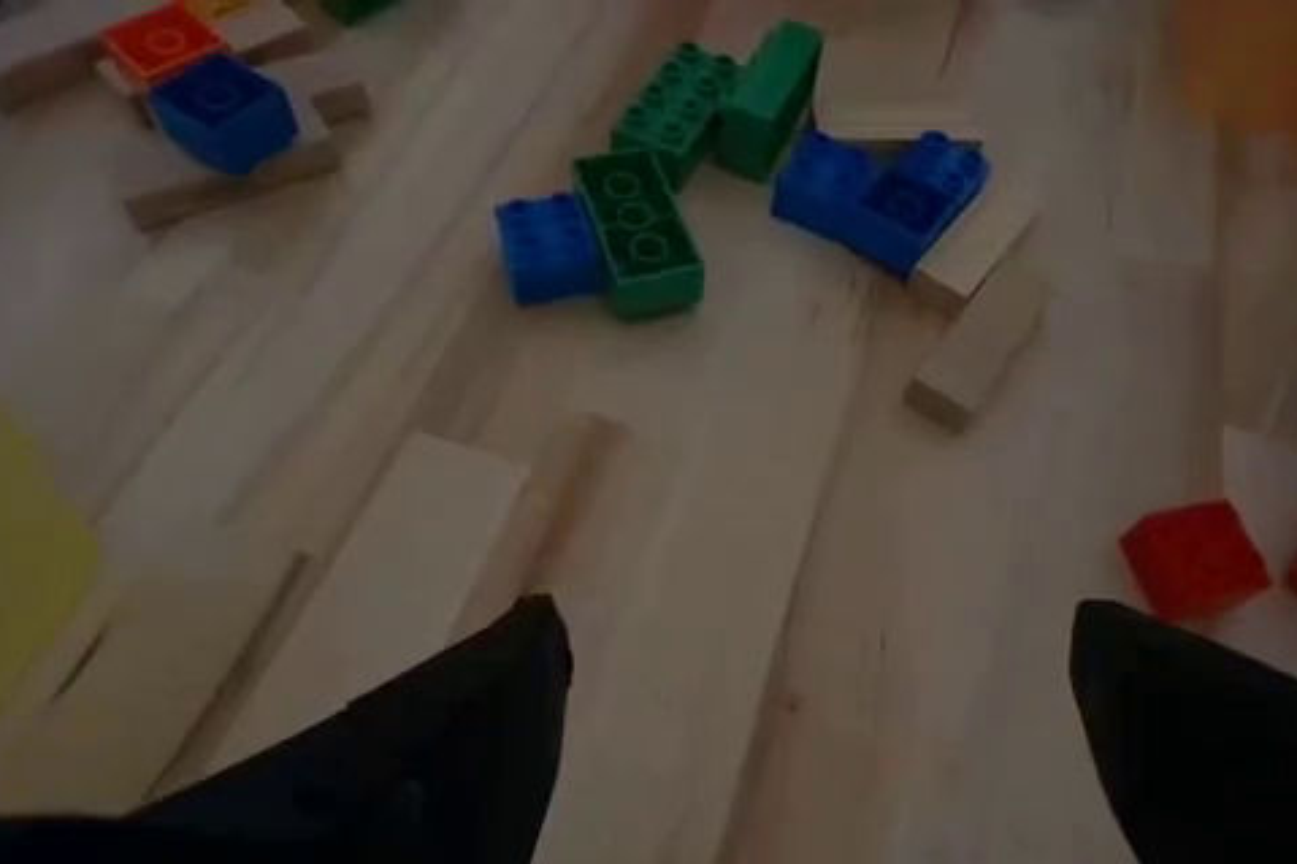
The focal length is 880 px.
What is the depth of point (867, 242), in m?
0.339
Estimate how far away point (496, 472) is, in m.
0.285
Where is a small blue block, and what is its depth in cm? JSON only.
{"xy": [220, 106], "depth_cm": 29.8}
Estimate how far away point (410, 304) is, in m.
0.313
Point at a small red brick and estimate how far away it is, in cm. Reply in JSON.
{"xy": [1195, 559], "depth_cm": 27.7}
